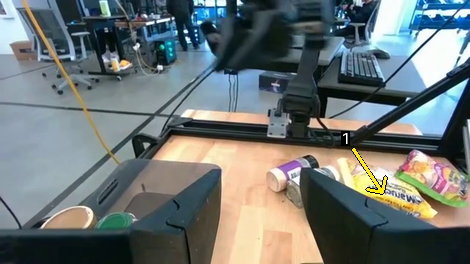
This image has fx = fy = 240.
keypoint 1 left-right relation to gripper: right
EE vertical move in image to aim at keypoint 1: down
